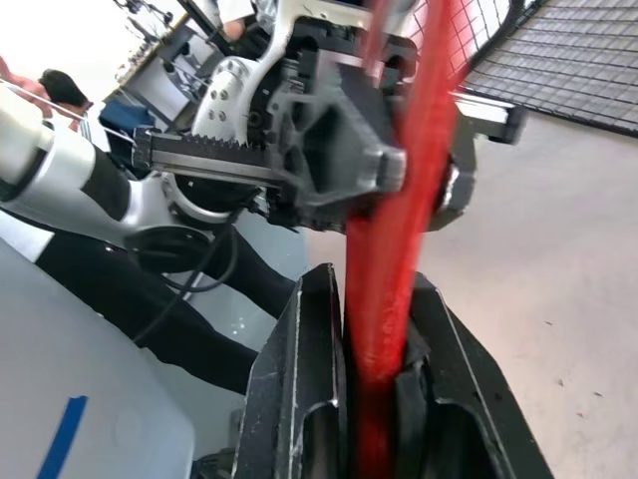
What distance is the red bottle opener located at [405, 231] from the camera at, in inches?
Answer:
2.3 in
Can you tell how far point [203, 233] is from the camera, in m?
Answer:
0.305 m
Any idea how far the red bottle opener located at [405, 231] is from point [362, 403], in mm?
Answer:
28 mm
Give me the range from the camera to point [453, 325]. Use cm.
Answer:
6.9 cm
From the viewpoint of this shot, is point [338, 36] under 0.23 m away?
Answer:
Yes
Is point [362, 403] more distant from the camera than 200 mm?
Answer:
No
